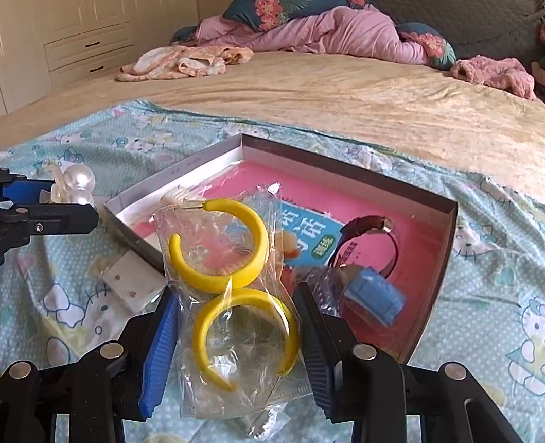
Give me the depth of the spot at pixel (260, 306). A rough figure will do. About 10 cm.
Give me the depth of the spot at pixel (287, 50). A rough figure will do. About 143 cm.
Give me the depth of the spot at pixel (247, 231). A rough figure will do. About 12 cm.
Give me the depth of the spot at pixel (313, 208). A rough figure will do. About 35 cm.
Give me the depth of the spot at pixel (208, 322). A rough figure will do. About 10 cm.
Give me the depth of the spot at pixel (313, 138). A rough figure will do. About 51 cm.
